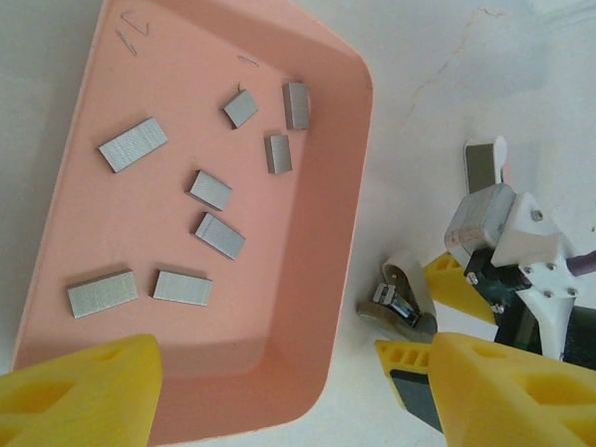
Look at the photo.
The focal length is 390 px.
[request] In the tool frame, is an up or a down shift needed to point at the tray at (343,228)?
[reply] Down.
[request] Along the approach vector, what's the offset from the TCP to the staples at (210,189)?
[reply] 10.3 cm.
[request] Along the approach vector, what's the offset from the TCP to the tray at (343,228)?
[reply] 10.4 cm.
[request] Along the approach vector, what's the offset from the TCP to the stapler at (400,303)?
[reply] 13.7 cm.
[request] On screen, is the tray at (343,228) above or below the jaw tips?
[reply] Above.
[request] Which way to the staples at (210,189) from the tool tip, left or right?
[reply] Left.
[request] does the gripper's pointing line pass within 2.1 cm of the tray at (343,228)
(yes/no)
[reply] No.
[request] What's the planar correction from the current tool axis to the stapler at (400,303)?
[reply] 7.1 cm right and 9.7 cm down.
